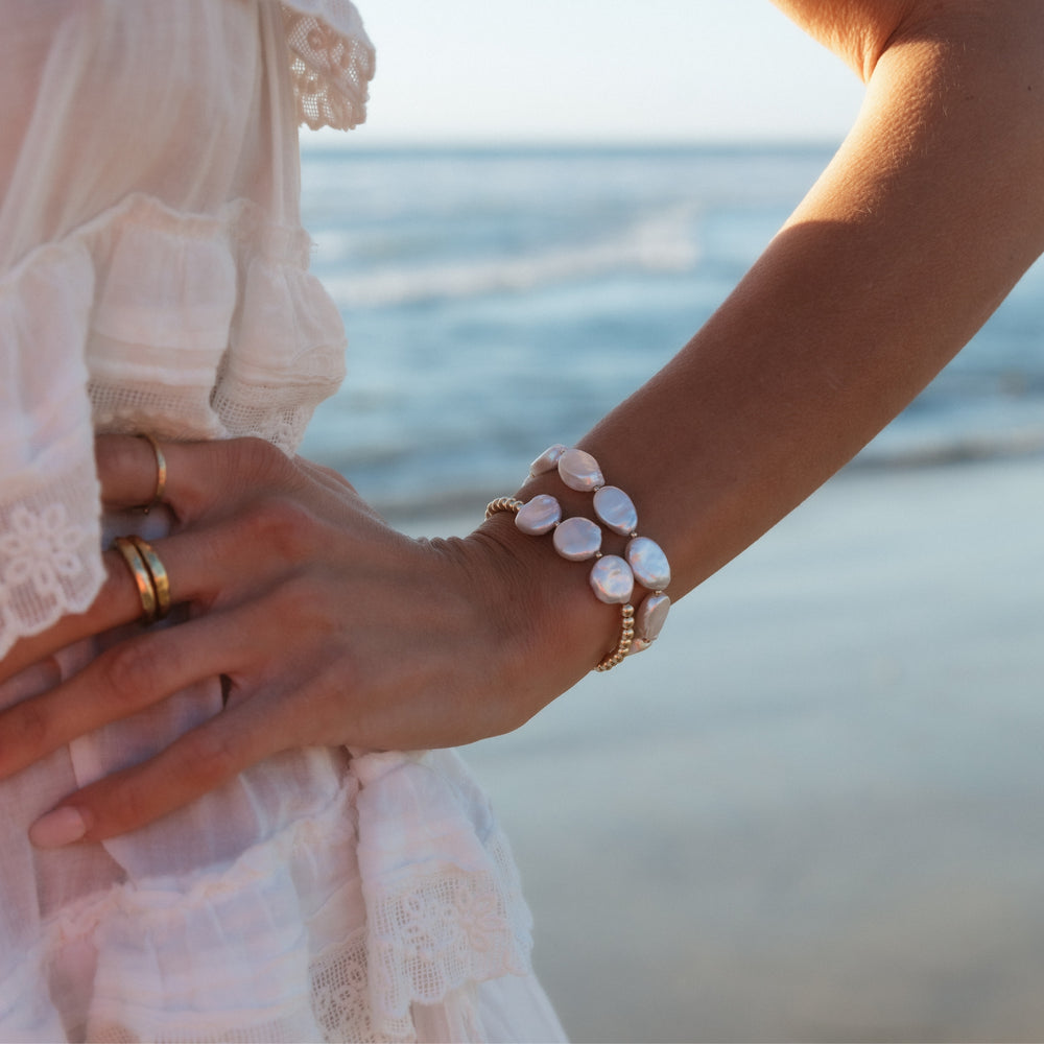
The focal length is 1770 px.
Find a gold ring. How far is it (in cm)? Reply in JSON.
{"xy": [158, 474], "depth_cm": 41.0}
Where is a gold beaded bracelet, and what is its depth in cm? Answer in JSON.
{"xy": [588, 546], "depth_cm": 48.0}
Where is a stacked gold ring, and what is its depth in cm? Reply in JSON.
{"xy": [146, 576], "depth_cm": 40.6}
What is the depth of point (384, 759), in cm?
43.6
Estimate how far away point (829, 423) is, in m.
0.499
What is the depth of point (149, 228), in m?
0.399
